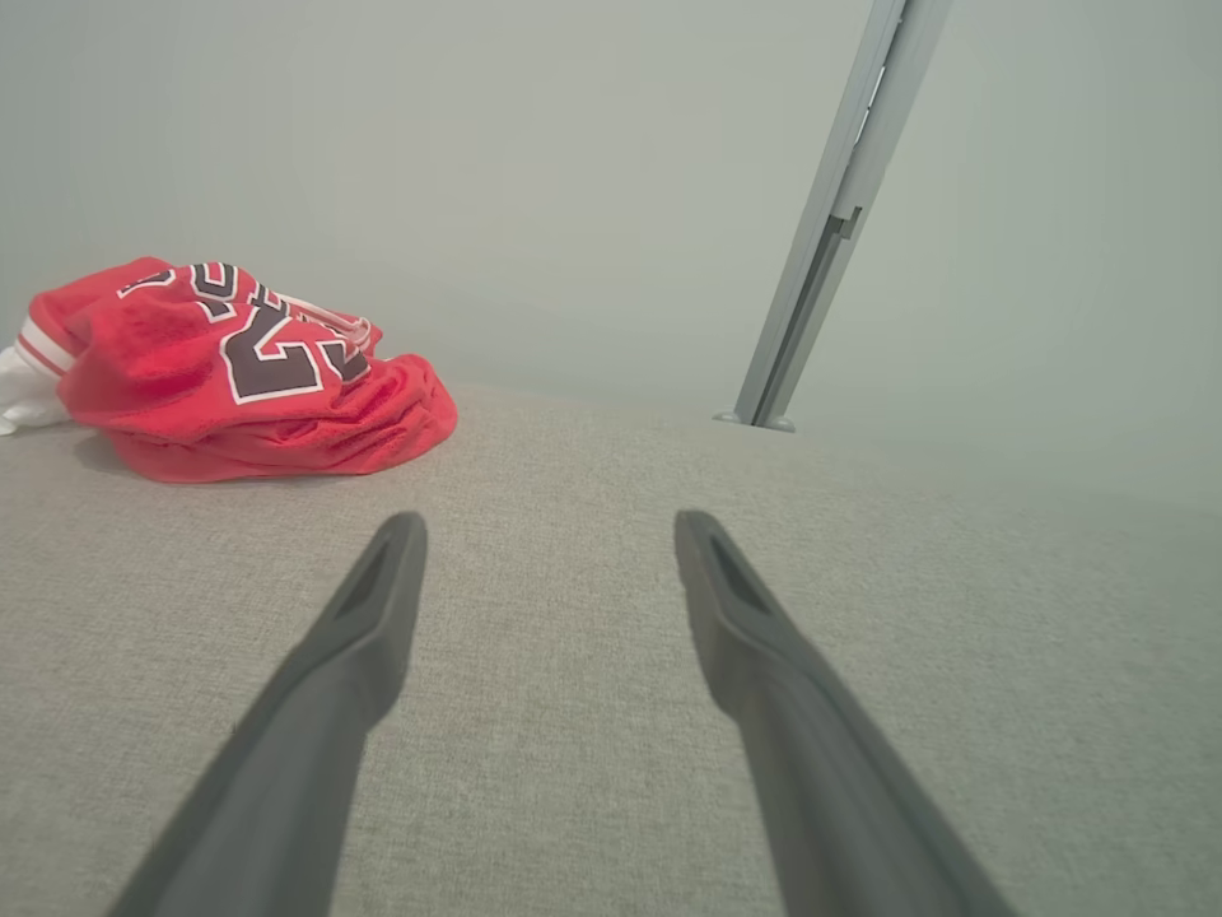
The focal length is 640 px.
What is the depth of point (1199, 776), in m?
0.24
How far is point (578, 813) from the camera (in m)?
0.20
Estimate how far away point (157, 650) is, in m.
0.23
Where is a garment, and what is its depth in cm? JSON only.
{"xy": [231, 380], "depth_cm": 29.3}
